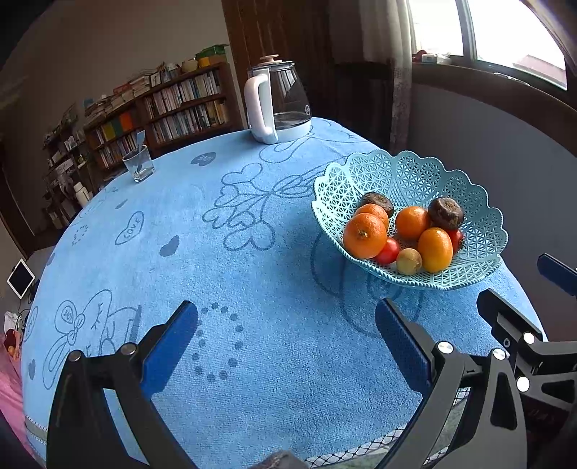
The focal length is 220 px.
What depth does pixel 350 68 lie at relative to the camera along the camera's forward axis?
1001 mm

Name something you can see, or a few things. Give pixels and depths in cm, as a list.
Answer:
- blue-towelled bench (216, 271): 22.9 cm
- pale blue lattice basket (414, 173): 25.8 cm

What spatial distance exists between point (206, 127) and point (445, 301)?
1.937 metres

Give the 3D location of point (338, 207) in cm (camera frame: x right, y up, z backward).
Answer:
(6.0, 3.4, -24.5)

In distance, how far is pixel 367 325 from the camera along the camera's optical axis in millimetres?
160

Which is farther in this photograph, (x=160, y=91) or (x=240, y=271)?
(x=160, y=91)

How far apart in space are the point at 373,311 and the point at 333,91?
160.5cm

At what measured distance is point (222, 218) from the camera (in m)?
0.291

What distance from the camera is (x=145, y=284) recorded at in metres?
0.226

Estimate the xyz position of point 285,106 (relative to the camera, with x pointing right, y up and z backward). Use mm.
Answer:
(-2, 288, -426)

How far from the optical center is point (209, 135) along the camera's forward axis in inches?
66.37

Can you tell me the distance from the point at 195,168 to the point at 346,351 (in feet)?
1.444

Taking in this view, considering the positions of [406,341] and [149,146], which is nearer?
[406,341]

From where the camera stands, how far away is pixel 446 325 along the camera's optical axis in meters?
0.137

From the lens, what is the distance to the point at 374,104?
3.126ft

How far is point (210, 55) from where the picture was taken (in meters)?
1.175

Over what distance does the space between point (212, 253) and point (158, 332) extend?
0.178 metres

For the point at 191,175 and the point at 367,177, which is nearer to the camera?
the point at 367,177
